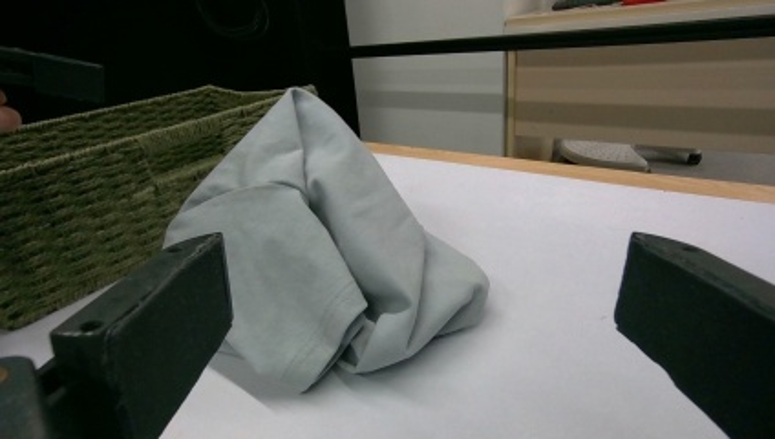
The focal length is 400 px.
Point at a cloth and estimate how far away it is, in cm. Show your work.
Pixel: (339, 247)
Endpoints: (221, 163), (402, 357)
Apparent size = √((402 - 221)² + (357 - 163)²) = 265 px
True size ≈ 17.4 cm
Distance from the camera = focal length · true size / apparent size = 400 · 17.4 / 265 = 26.3 cm
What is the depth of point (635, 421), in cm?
19.3
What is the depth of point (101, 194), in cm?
34.8
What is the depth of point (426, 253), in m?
0.267
